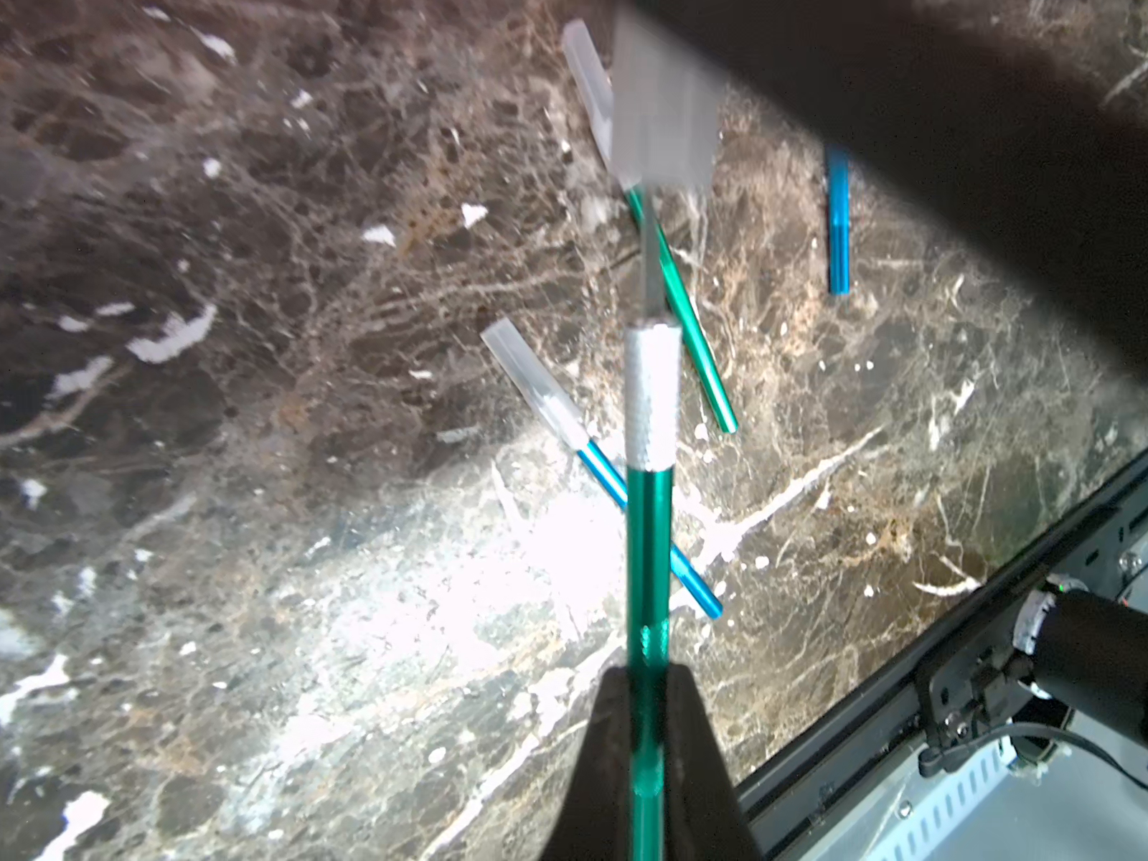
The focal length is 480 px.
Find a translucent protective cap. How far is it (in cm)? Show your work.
Location: (532, 378)
Edge pixels: (490, 326), (585, 446)
Size in the image = √((585 − 490)² + (446 − 326)²) = 153 px
Physical size ≈ 4.9 cm
Depth = focal length × physical size ÷ size in the image = 480 × 4.9 ÷ 153 = 15.4 cm
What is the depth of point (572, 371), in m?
0.175
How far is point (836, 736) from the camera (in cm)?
25.2
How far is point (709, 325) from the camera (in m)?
0.195
